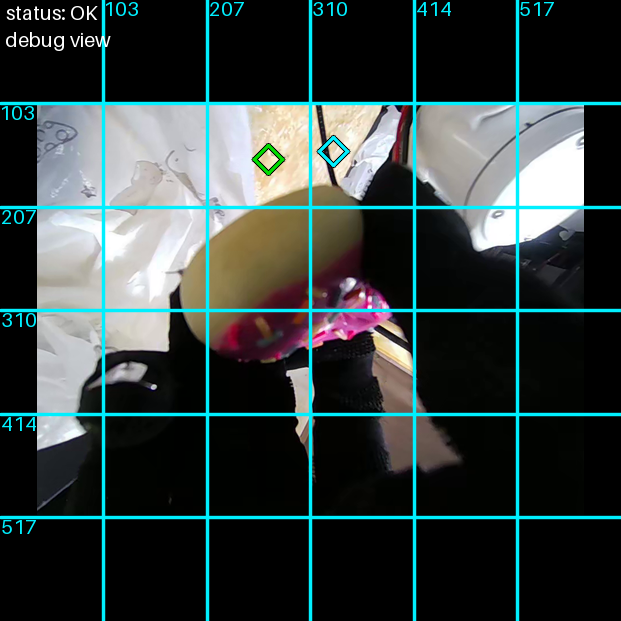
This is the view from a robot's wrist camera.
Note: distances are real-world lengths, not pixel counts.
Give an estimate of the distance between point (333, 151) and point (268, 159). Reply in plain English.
The segment joining point (333, 151) and point (268, 159) has a length of 235 mm.
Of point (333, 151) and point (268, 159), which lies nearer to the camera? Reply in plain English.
Out of point (333, 151) and point (268, 159), closest to the camera is point (268, 159).
